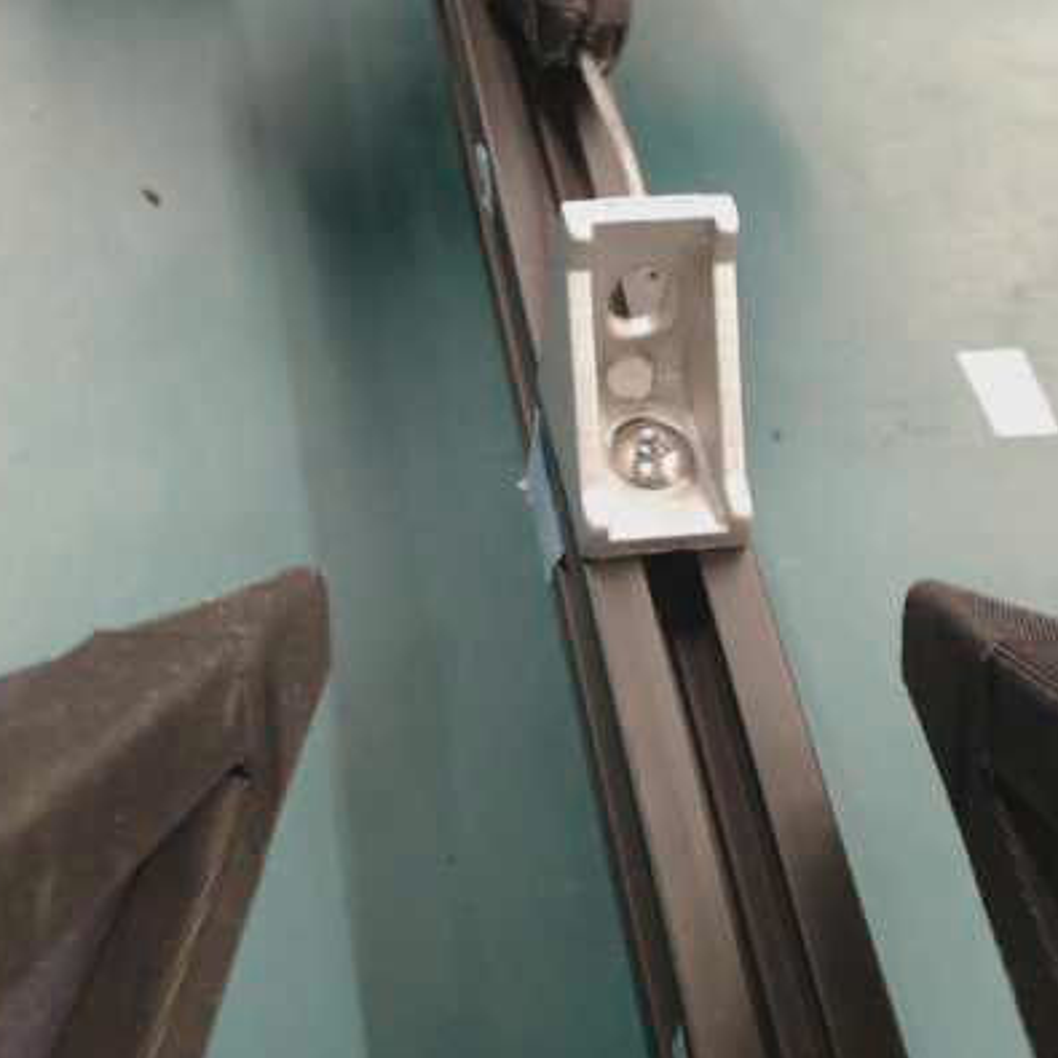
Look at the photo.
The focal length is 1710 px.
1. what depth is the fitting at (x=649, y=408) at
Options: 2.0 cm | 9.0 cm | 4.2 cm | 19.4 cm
19.4 cm
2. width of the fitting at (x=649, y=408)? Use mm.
22 mm.
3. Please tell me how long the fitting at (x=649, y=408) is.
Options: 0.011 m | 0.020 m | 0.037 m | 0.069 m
0.037 m
